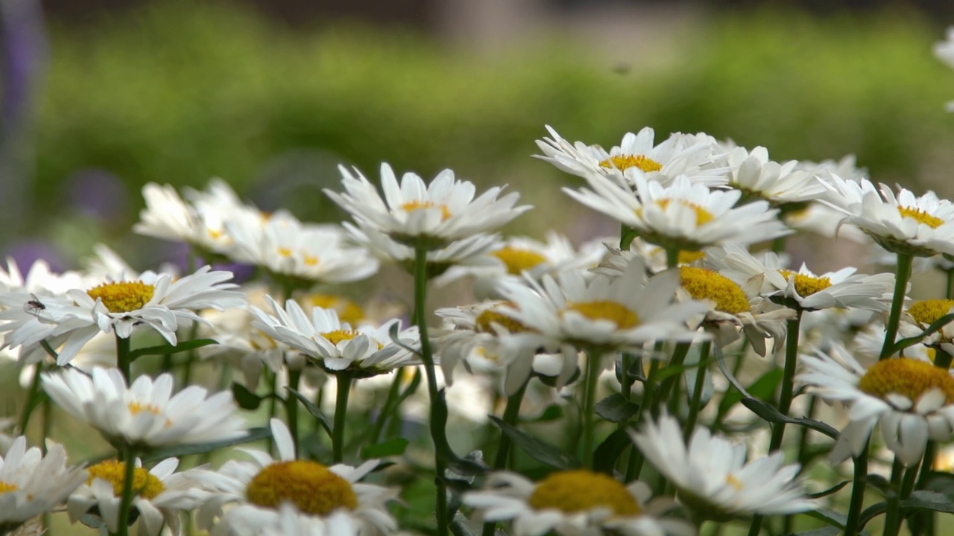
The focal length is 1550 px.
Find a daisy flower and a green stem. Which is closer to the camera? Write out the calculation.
Daisy flower: pixel (681, 213), depth ≈ 41.8 cm
Green stem: pixel (786, 377), depth ≈ 48.4 cm
Depths: 41.8 < 48.4
Answer: daisy flower
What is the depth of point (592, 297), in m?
0.42
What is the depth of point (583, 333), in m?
0.40
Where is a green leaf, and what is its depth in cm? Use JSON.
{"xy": [204, 445], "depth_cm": 46.0}
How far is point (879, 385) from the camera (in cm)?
43.1
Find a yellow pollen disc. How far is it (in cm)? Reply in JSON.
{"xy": [583, 493], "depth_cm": 38.8}
